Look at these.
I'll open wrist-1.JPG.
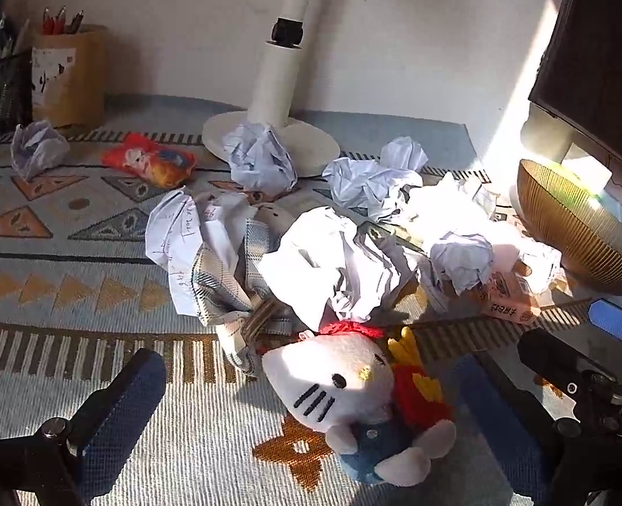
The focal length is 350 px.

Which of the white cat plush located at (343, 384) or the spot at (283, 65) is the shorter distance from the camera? The white cat plush located at (343, 384) is nearer the lens.
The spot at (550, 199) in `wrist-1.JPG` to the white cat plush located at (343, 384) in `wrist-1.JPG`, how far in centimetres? That's roughly 32.0cm.
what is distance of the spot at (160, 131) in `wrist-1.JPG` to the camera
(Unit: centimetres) 35.7cm or so.
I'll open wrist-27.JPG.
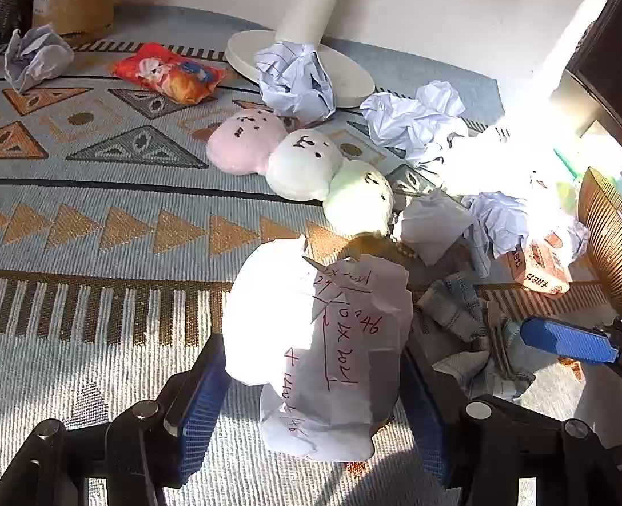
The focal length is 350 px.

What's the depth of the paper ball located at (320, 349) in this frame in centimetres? Approximately 8.7cm.
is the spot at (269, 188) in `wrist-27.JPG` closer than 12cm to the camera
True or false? False
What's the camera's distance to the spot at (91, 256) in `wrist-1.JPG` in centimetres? Depth: 19.5cm.
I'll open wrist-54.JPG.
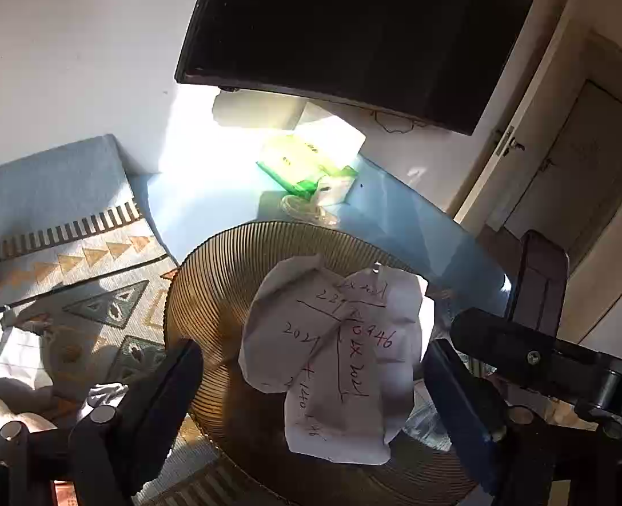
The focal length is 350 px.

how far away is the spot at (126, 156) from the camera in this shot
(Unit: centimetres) Approximately 38.3cm.
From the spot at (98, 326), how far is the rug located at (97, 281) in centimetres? It comes to 4.9cm.
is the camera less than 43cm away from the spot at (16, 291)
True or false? True
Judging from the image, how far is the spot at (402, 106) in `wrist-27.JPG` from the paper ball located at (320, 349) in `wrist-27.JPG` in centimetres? About 23.8cm.
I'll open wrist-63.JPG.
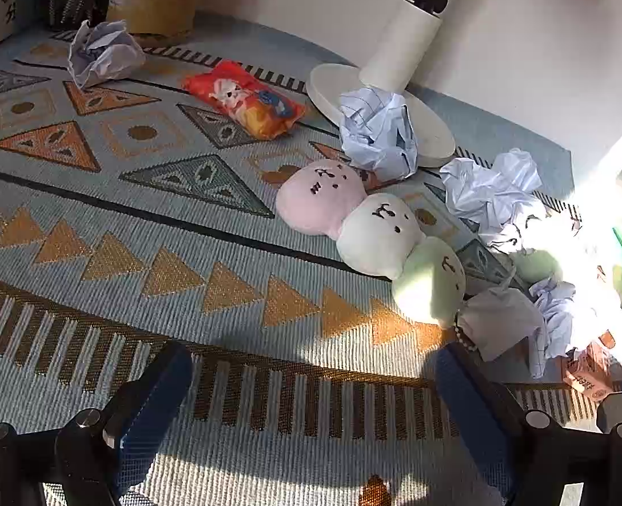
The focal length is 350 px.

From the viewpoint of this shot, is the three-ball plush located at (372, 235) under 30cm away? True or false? True
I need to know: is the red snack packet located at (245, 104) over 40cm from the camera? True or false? False
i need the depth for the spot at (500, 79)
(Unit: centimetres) I'd estimate 36.0cm.
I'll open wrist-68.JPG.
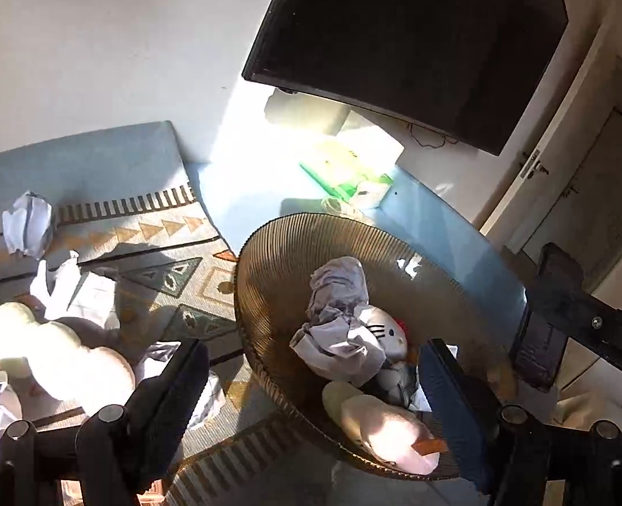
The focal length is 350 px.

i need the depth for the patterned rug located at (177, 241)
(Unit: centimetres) It's roughly 33.3cm from the lens.
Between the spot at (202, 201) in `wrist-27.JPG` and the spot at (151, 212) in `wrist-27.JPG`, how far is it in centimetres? Best guess: 2.9cm.
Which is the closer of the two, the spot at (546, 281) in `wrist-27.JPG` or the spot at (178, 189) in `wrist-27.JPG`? The closer one is the spot at (178, 189) in `wrist-27.JPG`.
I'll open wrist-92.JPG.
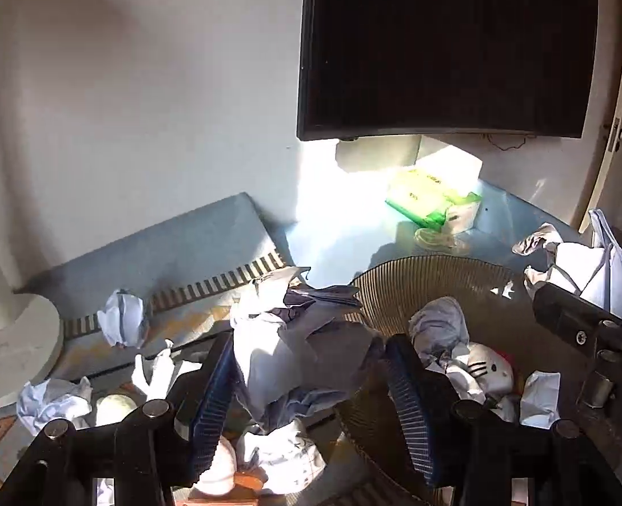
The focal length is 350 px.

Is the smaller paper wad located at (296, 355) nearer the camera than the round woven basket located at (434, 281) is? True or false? True
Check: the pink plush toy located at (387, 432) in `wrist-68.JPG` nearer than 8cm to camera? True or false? False
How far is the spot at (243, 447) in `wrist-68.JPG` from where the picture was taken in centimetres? I'd estimate 20.8cm.
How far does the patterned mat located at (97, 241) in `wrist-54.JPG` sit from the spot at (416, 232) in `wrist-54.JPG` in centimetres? Around 42.7cm.
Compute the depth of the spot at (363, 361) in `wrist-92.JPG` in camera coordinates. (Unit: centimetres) The depth is 10.9cm.
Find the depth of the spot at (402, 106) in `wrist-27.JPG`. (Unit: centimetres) It's roughly 26.2cm from the lens.
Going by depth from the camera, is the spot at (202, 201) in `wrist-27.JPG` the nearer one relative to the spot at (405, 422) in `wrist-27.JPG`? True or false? False
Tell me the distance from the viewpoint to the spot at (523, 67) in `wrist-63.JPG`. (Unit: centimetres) It's 34.2cm away.
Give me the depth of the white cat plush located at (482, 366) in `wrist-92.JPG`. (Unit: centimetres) Depth: 23.5cm.
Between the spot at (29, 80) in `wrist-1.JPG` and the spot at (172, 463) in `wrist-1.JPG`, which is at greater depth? The spot at (29, 80) in `wrist-1.JPG`, it's more distant.
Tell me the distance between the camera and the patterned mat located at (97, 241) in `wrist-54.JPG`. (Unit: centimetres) Close to 30.1cm.
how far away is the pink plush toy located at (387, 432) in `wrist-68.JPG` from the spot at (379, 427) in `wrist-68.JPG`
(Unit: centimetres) My estimate is 0.6cm.
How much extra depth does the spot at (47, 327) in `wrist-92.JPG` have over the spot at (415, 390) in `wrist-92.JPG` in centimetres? 19.5cm, approximately.
